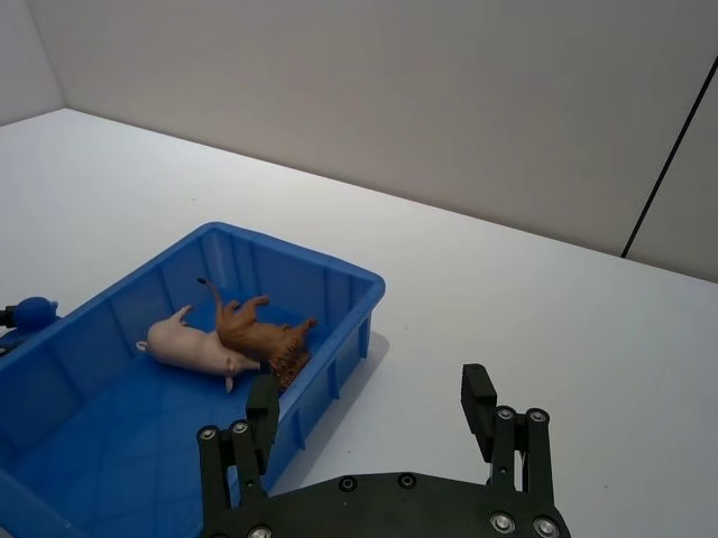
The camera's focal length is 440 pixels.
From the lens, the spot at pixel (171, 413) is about 32.2 cm away.
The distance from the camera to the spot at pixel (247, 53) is 58.3 cm.
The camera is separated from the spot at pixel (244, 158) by 66.7 cm.
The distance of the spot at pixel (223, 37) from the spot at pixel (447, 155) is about 33.9 cm.
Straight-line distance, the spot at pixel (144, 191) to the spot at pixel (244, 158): 15.1 cm.
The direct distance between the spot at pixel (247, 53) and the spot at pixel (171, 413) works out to 47.1 cm.
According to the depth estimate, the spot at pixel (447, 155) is 53.1 cm from the camera.
